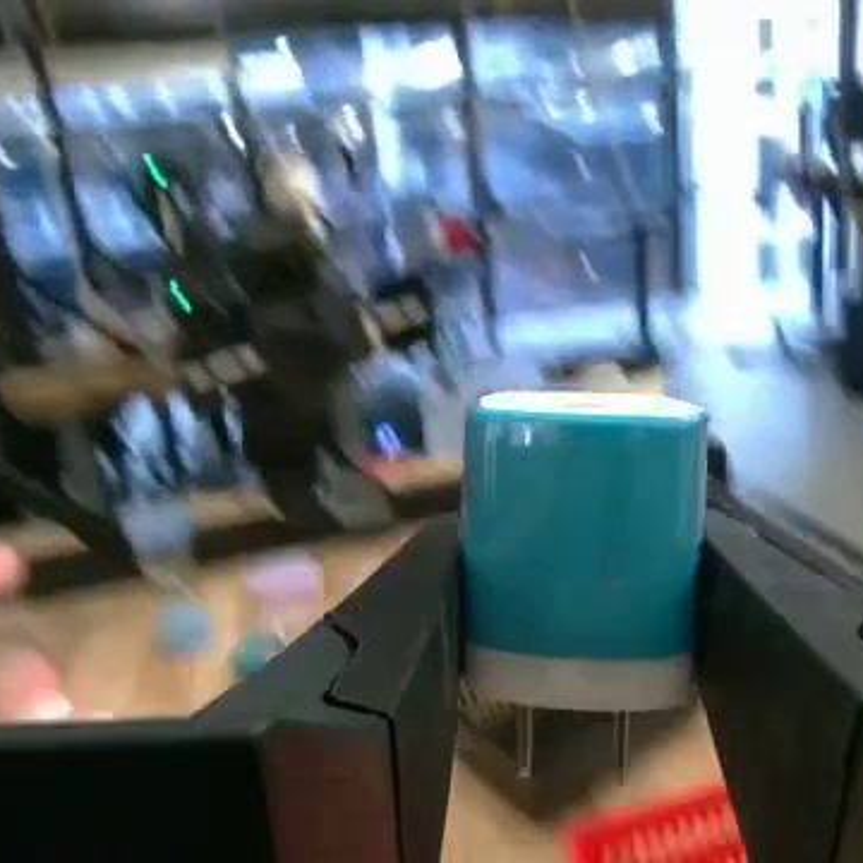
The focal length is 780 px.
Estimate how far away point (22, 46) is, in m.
3.061
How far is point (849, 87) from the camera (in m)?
3.674
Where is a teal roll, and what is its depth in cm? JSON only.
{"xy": [586, 557], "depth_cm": 8.7}
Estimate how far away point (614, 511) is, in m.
0.087
